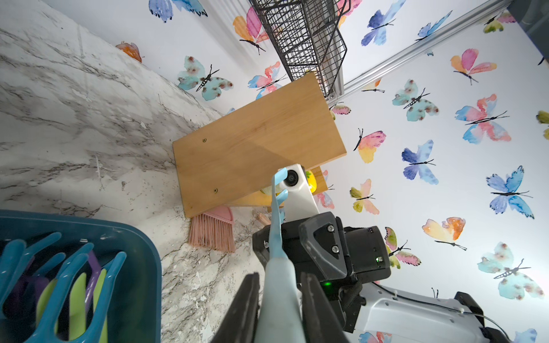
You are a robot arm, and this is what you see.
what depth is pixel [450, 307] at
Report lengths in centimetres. Pixel [450, 307] sits about 28.8 centimetres away.
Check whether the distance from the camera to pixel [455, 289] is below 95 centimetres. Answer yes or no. Yes
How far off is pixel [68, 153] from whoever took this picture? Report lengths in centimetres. The camera is 23.4 centimetres from pixel [68, 153].
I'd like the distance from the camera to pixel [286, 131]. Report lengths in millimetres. It's 328 millimetres away.
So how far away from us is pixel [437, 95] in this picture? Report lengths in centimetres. About 64.3 centimetres from the camera.
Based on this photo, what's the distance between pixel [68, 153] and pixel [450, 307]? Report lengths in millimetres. Around 558 millimetres.
